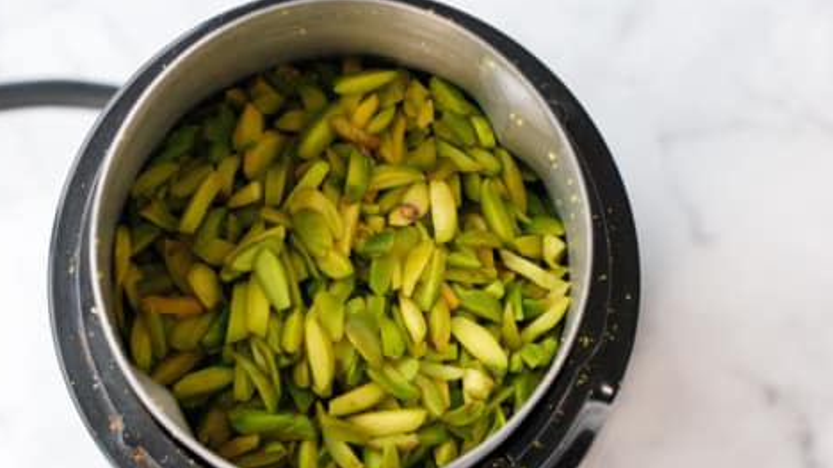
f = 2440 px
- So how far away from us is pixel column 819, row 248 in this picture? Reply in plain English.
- The scene depth at pixel column 819, row 248 is 450 millimetres.
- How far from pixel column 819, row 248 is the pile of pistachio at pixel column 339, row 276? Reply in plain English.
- The pile of pistachio at pixel column 339, row 276 and pixel column 819, row 248 are 99 millimetres apart.
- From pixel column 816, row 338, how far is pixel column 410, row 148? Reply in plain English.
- The distance from pixel column 816, row 338 to pixel column 410, row 148 is 88 millimetres.
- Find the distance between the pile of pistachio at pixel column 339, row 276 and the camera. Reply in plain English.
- As far as I can tell, the pile of pistachio at pixel column 339, row 276 is 405 millimetres from the camera.
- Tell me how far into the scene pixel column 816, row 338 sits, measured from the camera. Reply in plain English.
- The camera sees pixel column 816, row 338 at a depth of 446 millimetres.
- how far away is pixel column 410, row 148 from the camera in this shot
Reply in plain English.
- The distance between the camera and pixel column 410, row 148 comes out to 415 millimetres.
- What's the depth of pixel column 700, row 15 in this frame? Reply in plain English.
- From the viewpoint of this photo, pixel column 700, row 15 is 458 millimetres away.
